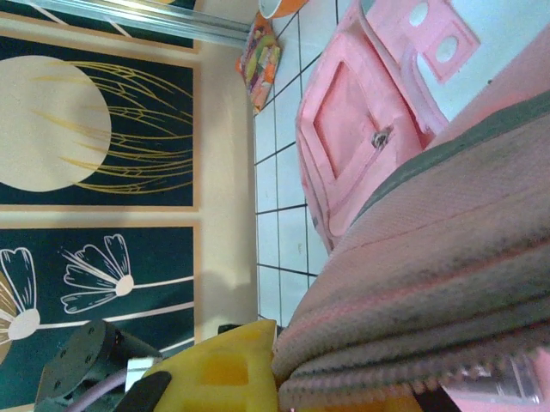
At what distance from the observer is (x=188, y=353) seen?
0.070 m

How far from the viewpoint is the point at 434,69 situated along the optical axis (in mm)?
184

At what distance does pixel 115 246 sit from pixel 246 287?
282mm

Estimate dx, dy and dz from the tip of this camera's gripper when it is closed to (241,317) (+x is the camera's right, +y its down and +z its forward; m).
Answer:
(-0.074, 0.201, 0.650)

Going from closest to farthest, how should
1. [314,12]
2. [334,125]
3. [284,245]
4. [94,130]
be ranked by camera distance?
1. [334,125]
2. [314,12]
3. [284,245]
4. [94,130]

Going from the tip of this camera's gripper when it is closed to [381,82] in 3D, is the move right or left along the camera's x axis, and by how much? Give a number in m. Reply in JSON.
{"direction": "right", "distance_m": 0.069}

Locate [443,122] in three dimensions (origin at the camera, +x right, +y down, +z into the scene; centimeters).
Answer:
(9.0, -4.6, 17.9)

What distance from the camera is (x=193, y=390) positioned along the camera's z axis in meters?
0.058

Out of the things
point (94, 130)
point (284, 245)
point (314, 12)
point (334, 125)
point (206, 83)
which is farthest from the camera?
point (206, 83)

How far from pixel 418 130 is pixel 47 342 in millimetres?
695

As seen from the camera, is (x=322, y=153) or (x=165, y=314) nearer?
(x=322, y=153)

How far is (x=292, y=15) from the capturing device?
1.752 feet

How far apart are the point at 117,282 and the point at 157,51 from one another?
48.8 centimetres

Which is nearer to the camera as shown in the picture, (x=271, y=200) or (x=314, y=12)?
(x=314, y=12)

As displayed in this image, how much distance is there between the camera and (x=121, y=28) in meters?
0.692

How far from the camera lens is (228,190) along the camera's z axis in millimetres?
752

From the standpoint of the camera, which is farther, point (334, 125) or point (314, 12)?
point (314, 12)

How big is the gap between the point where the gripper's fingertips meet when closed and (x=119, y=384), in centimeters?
18.7

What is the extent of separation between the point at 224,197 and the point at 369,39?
1.807 feet

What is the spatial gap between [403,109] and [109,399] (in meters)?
0.269

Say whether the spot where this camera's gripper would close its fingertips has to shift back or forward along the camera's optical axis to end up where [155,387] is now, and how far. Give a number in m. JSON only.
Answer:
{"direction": "back", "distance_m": 0.034}

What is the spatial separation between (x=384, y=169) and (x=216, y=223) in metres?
0.560

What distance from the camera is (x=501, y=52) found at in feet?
0.511

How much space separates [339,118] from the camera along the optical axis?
0.917ft

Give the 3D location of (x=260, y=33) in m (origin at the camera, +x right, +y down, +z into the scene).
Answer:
(-0.025, -0.314, 0.599)

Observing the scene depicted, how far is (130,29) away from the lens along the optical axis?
698mm

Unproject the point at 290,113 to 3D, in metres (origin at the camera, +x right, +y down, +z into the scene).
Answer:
(0.026, -0.153, 0.541)
